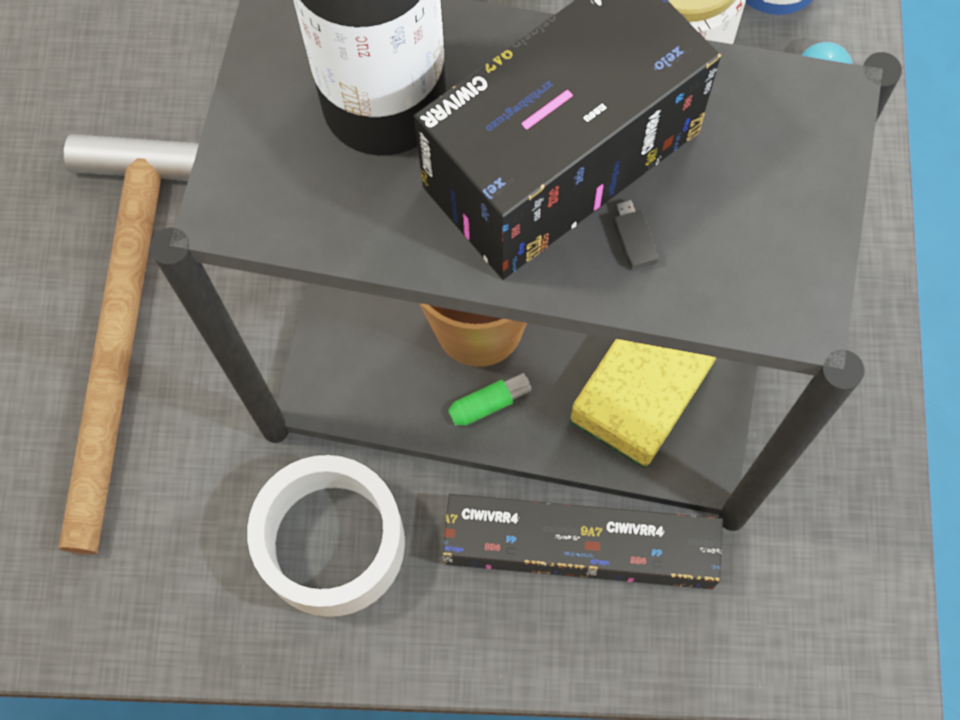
Looking through the camera, the plug at (488, 400) is about 95.5 centimeters away.
The photo places the box at (563, 123) at a depth of 60.3 centimeters.
A string stretched from the sponge at (638, 397) to the plug at (488, 400) would measure 10.0 centimeters.
Along the camera's viewing axis, the sponge at (638, 397) is 92.8 centimeters out.
The 3D distance between the box at (563, 123) and the spot at pixel (363, 596) comes to 40.7 centimeters.
From the camera's viewpoint, the farther of the spot at pixel (660, 133) and the spot at pixel (948, 623) is the spot at pixel (948, 623).
The spot at pixel (37, 177) has a depth from the camera of 104.2 centimeters.
